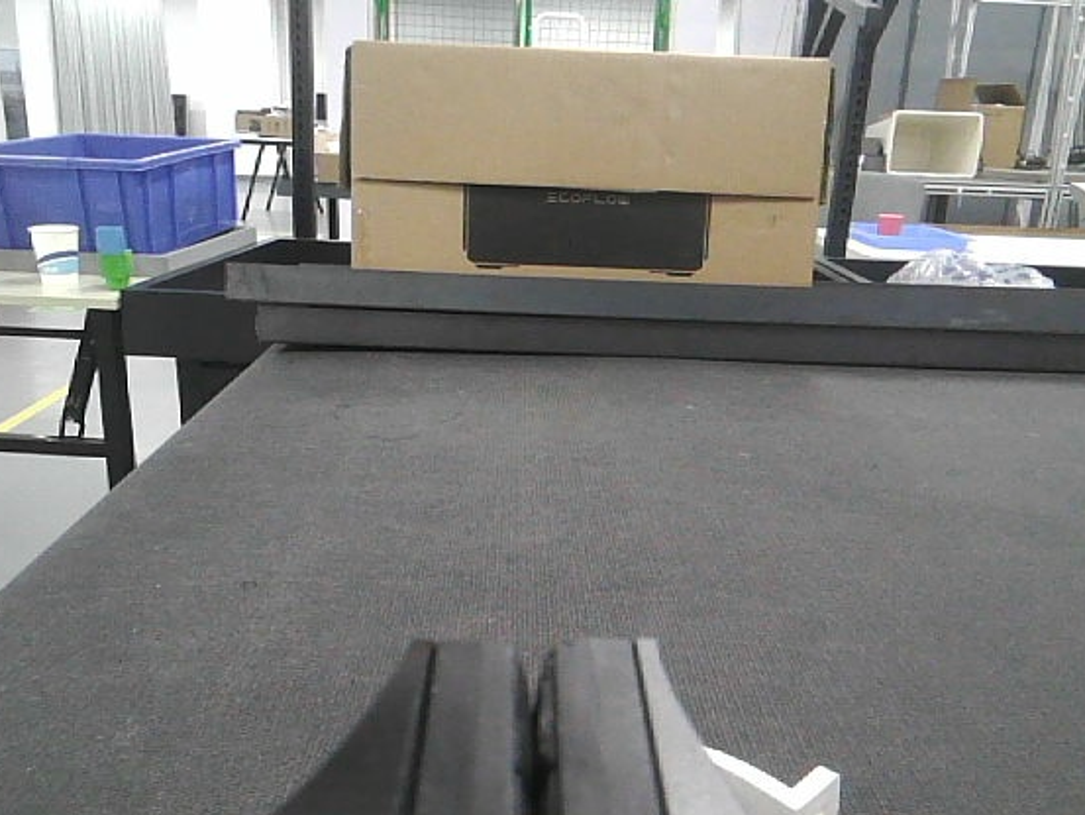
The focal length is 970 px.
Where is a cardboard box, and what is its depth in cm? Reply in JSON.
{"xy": [509, 162], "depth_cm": 94.7}
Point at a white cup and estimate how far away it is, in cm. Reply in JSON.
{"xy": [55, 240], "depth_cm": 140.6}
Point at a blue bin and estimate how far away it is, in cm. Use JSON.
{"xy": [165, 187], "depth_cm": 154.1}
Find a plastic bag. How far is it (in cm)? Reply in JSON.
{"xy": [944, 266], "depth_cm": 170.5}
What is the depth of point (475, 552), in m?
0.553
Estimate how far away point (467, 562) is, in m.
0.542
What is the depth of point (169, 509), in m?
0.596
